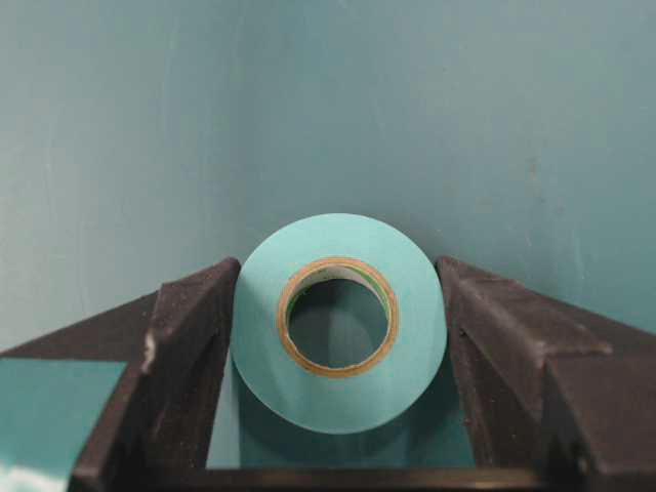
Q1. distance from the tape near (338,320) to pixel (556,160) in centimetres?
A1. The direct distance between the tape near (338,320) and pixel (556,160) works out to 7.4 centimetres.

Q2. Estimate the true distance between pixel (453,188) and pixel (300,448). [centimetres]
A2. Pixel (453,188) and pixel (300,448) are 7.9 centimetres apart.

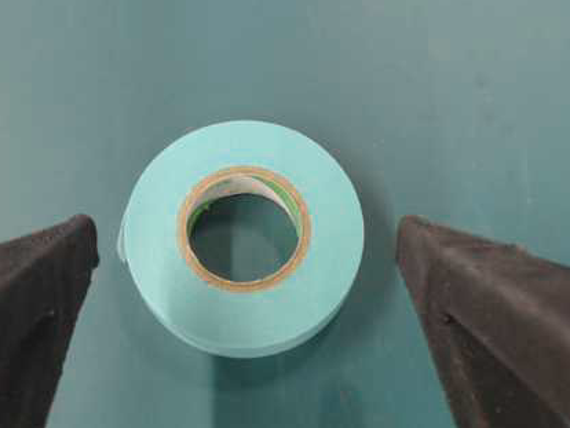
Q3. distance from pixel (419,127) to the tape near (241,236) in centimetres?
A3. The direct distance between pixel (419,127) and the tape near (241,236) works out to 5.2 centimetres.

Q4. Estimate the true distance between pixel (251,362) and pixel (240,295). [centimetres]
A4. Pixel (251,362) and pixel (240,295) are 1.7 centimetres apart.

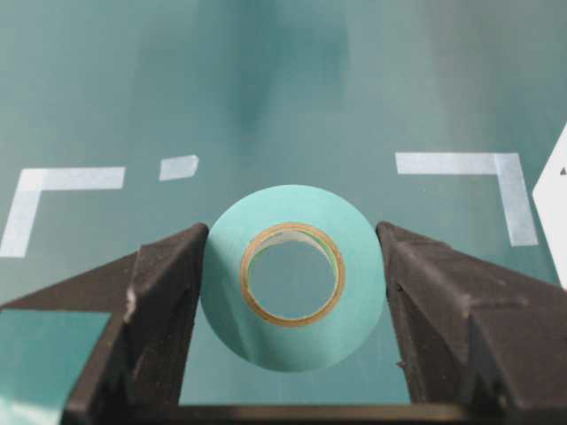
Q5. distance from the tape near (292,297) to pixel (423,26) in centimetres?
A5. The direct distance between the tape near (292,297) and pixel (423,26) works out to 25.9 centimetres.

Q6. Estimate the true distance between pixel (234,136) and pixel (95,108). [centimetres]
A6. Pixel (234,136) and pixel (95,108) are 11.0 centimetres apart.

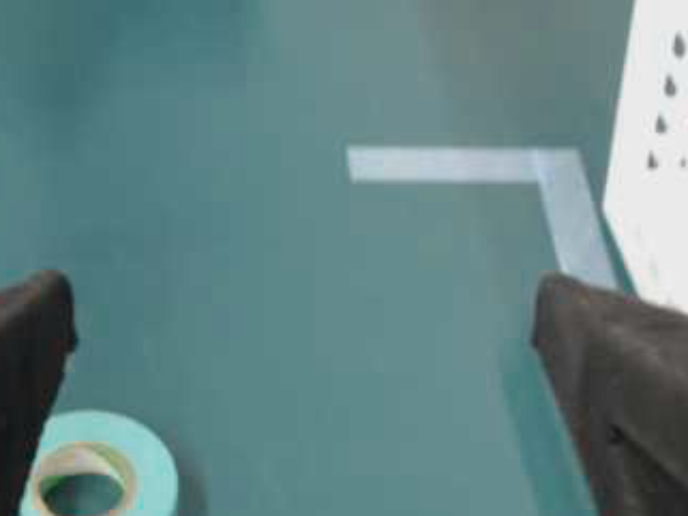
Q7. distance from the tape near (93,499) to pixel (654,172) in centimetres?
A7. The direct distance between the tape near (93,499) and pixel (654,172) works out to 20.9 centimetres.

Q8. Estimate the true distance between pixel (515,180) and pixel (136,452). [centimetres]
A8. Pixel (515,180) and pixel (136,452) are 18.8 centimetres apart.

